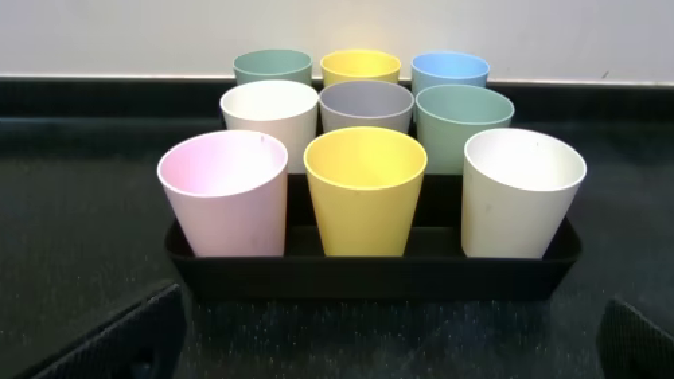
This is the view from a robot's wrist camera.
- estimated width of the pink cup at [221, 171]: 2.7 inches
- estimated width of the yellow cup at [365, 160]: 2.6 inches
- the yellow cup at [365, 160] depth estimate: 12.3 inches
